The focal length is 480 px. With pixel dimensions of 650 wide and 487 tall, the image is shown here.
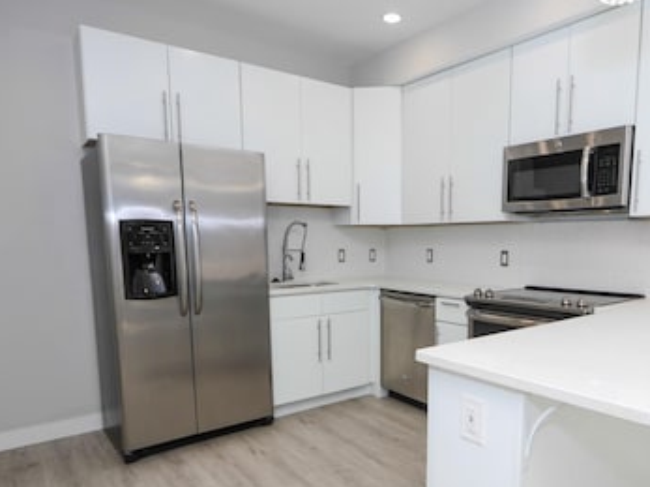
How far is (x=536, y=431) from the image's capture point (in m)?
1.16

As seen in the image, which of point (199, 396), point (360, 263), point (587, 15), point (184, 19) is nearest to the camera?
point (587, 15)

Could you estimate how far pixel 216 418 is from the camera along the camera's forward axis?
3.06 metres

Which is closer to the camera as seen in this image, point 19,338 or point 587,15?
point 587,15

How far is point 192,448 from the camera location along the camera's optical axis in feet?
9.73

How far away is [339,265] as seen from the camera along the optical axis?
14.1ft

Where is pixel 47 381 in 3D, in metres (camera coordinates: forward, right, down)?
(3.20, -1.72, 0.89)

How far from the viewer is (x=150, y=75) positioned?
10.4 ft

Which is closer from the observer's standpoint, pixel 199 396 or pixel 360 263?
pixel 199 396

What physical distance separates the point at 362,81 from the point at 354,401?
2.75 m

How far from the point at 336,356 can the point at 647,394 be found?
2.71 metres

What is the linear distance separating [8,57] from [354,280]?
2.73 metres

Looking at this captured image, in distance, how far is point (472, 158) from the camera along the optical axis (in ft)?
10.6

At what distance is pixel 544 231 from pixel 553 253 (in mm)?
170

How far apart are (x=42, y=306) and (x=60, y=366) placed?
0.40 metres

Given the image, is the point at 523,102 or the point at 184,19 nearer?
the point at 523,102

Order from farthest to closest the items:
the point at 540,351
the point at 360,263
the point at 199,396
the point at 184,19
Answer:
the point at 360,263
the point at 184,19
the point at 199,396
the point at 540,351

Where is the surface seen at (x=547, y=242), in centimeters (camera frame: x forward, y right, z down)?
(307, 150, 0)

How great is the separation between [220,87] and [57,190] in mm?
1202

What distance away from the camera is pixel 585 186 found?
2453 mm

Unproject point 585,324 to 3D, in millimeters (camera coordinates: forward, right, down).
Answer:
(1802, 1056, 331)

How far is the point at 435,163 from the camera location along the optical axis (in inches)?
139

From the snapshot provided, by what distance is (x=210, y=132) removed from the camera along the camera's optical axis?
3.35 metres
